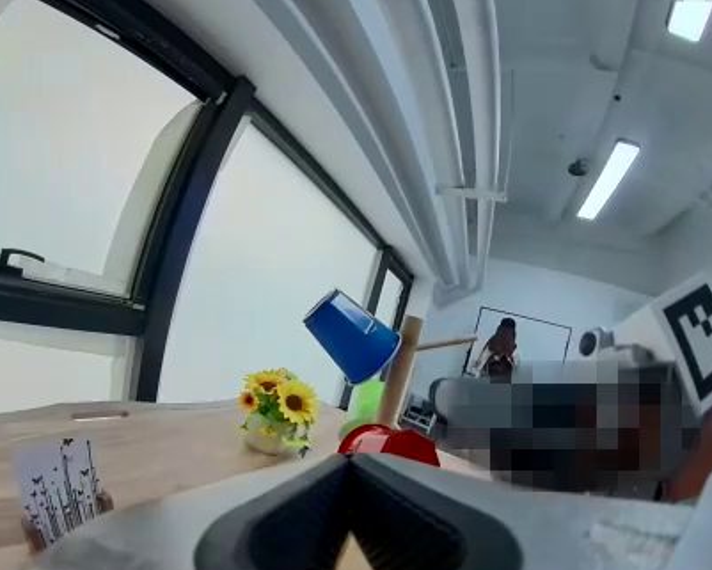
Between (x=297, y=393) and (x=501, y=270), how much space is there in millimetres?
3652

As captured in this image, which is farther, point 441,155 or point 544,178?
point 544,178

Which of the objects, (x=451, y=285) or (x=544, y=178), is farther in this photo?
(x=451, y=285)

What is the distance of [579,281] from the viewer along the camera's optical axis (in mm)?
2999

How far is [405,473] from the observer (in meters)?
0.081

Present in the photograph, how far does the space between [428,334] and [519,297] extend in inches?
51.49

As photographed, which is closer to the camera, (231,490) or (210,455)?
(231,490)

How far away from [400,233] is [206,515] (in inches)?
79.72

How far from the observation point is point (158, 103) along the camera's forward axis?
0.648 metres

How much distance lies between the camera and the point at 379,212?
1722mm

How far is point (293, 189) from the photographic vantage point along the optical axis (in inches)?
50.80

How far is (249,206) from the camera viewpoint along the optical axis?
1078mm

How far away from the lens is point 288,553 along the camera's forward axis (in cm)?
5.5

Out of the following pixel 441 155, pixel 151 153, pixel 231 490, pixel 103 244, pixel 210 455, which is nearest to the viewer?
pixel 231 490

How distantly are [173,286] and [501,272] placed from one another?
3729 mm

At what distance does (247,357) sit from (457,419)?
4.012ft

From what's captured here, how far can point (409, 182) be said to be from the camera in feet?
5.581

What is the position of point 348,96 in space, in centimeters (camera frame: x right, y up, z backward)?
(-2.2, 76.2, -98.3)

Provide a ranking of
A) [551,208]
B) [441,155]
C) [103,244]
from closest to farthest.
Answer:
1. [103,244]
2. [441,155]
3. [551,208]

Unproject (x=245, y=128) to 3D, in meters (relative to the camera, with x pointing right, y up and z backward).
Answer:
(-0.433, 0.643, -0.971)

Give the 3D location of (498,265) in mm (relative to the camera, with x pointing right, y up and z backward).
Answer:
(1952, 299, -3493)

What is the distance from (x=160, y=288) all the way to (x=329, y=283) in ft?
3.601

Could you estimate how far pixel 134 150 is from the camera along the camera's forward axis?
633 millimetres
